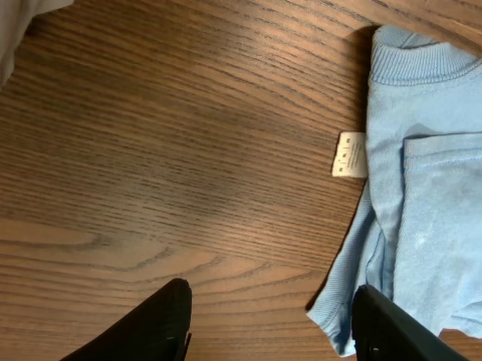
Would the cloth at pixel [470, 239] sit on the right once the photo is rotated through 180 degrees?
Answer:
No.
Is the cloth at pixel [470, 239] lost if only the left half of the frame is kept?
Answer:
Yes.
